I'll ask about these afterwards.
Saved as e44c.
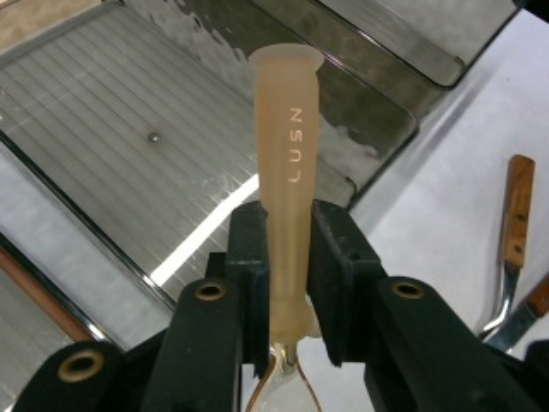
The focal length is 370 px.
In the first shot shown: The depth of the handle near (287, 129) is 8.4cm.
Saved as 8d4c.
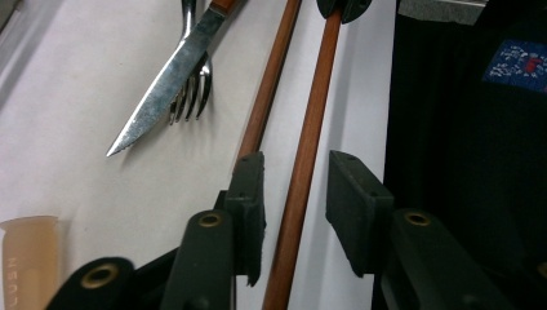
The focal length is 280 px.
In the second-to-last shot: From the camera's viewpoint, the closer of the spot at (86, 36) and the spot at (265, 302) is the spot at (265, 302).
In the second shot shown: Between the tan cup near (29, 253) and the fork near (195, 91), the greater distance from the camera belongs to the fork.
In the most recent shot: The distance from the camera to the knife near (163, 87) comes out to 15.6cm.
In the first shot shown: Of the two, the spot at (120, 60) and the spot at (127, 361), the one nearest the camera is the spot at (127, 361).
